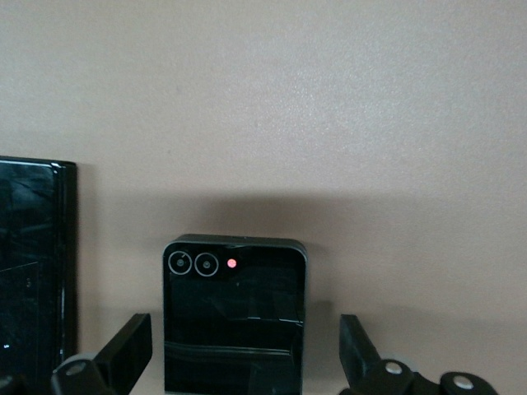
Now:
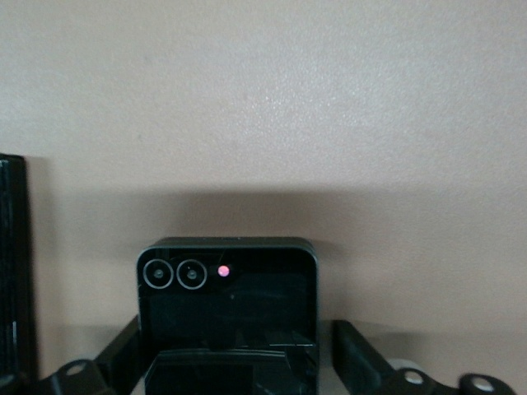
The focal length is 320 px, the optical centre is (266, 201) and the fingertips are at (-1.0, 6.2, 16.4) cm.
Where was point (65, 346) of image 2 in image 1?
[100, 319]
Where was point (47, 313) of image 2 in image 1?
[87, 291]
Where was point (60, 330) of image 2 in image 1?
[97, 306]
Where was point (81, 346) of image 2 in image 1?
[113, 321]
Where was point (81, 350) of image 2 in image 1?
[113, 323]
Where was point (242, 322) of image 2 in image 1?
[245, 305]
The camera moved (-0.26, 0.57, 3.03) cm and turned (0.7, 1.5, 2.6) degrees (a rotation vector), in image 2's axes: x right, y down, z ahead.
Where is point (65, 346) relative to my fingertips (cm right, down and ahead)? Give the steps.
Same point in image 1: (100, 319)
Lens distortion: small
Without the rotation = (100, 319) rotated by (-0.7, -1.5, -2.6) degrees = (94, 333)
Disparity in x = 94 - 65 = 29 px
Pixels from centre = 94 - 266 = -172 px
Depth = (focal length · move right - pixels from centre · move ahead) / disparity = (320 · (-0.26) - (-172) · 3.03) / 29 = (-83.2 - (-521.16)) / 29 = 437.96 / 29 = 15.1 cm
Right of the camera = (x - centre x) · depth / focal length = (65 - 266) · 15.1 / 320 = -9.5 cm
Down from the camera = (y - centre y) · depth / focal length = (346 - 201) · 15.1 / 320 = 6.8 cm
Offset = (right, down, depth) - fingertips = (-9.5, 6.8, 15.1) - (-1.0, 6.2, 16.4) = (-8.5, 0.6, -1.3) cm
Between the fingers? no
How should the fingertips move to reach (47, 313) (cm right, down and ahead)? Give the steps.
Same point in image 1: (87, 291)
Lens distortion: small
Without the rotation = (87, 291) rotated by (-0.7, -1.5, -2.6) degrees = (80, 305)
Disparity in x = 80 - 47 = 33 px
Pixels from centre = 80 - 266 = -186 px
Depth = (focal length · move right - pixels from centre · move ahead) / disparity = (320 · (-0.26) - (-186) · 3.03) / 33 = (-83.2 - (-563.58)) / 33 = 480.38 / 33 = 14.6 cm
Right of the camera = (x - centre x) · depth / focal length = (47 - 266) · 14.6 / 320 = -10.0 cm
Down from the camera = (y - centre y) · depth / focal length = (313 - 201) · 14.6 / 320 = 5.1 cm
Offset = (right, down, depth) - fingertips = (-10.0, 5.1, 14.6) - (-1.0, 6.2, 16.4) = (-9.0, -1.1, -1.8) cm
Between the fingers? no
